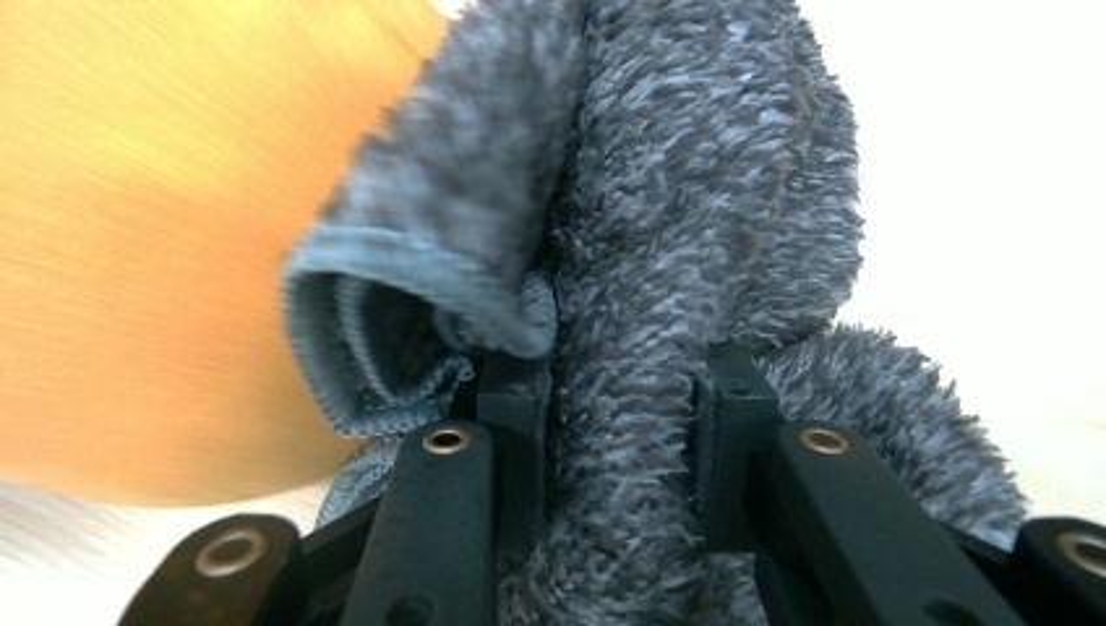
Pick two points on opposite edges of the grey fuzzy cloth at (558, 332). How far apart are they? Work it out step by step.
Actual size ≈ 9.6 cm
Endpoints: (325, 409), (860, 234)
Apparent size = √((860 − 325)² + (409 − 234)²) = 563 px
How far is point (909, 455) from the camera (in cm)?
8.9
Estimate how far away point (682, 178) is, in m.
0.08
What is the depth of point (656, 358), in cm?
8.1
